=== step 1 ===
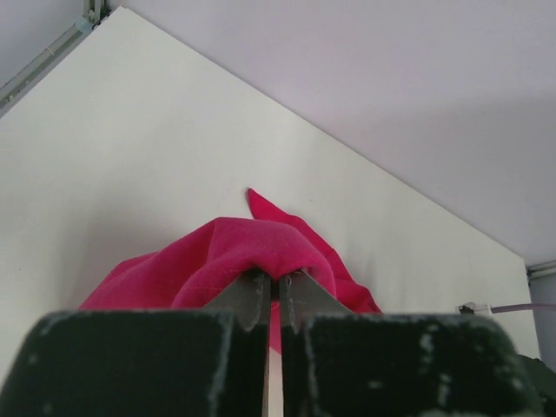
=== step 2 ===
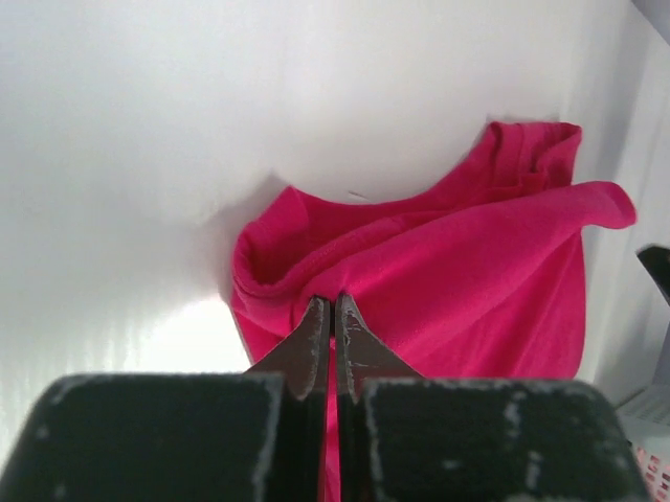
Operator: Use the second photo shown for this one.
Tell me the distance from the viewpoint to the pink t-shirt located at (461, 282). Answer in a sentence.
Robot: The pink t-shirt located at (461, 282) sits 18.0cm from the camera.
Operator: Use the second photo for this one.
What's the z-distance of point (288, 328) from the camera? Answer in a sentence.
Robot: The distance between the lens and point (288, 328) is 15.0cm.
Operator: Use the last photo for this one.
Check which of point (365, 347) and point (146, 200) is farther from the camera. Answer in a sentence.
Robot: From the camera's viewpoint, the farther of point (365, 347) and point (146, 200) is point (146, 200).
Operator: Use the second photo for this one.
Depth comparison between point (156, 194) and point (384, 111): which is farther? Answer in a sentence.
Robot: Given point (156, 194) and point (384, 111), the farther one from the lens is point (384, 111).
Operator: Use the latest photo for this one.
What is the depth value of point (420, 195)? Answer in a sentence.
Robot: Relative to the camera, point (420, 195) sits at a depth of 21.2cm.
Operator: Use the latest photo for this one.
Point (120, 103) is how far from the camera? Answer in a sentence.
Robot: The camera is separated from point (120, 103) by 12.3cm.
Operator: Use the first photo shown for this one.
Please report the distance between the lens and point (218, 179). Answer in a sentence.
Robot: From where the picture was taken, point (218, 179) is about 53.9cm away.
